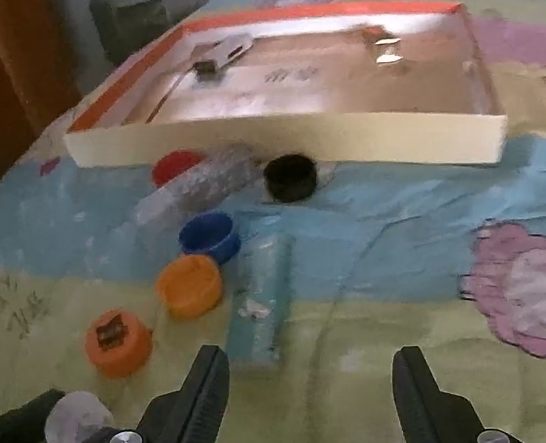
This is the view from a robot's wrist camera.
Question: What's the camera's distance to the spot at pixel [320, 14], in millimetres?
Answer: Estimated at 413 millimetres.

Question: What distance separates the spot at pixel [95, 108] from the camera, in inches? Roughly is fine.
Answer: Estimated at 13 inches.

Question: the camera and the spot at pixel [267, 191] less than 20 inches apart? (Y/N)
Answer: Y.

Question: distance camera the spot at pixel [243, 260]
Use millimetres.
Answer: The camera is 210 millimetres from the spot at pixel [243, 260].

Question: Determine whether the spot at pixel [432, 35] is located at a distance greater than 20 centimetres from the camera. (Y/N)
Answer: Y.

